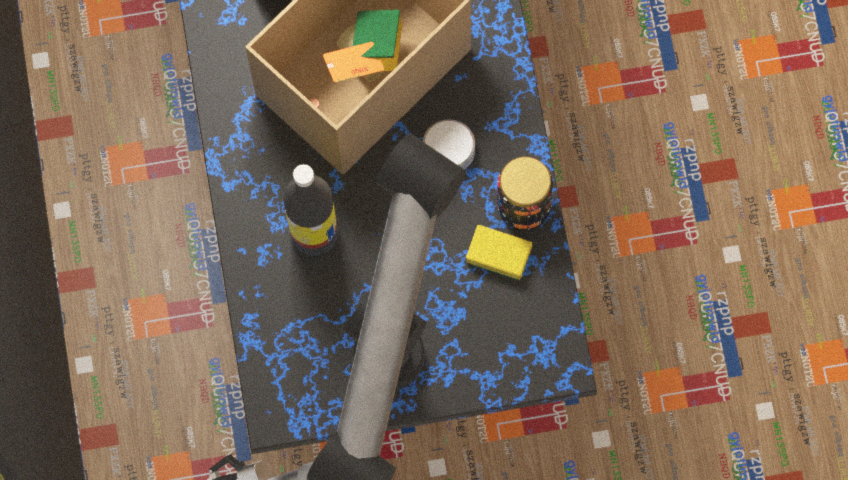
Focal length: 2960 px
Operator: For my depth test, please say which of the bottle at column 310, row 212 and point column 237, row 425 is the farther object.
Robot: point column 237, row 425
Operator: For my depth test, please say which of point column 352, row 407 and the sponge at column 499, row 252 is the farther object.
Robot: the sponge at column 499, row 252
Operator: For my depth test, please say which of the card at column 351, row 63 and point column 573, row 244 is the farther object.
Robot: point column 573, row 244
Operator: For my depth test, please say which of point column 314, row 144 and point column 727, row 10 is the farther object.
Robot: point column 727, row 10
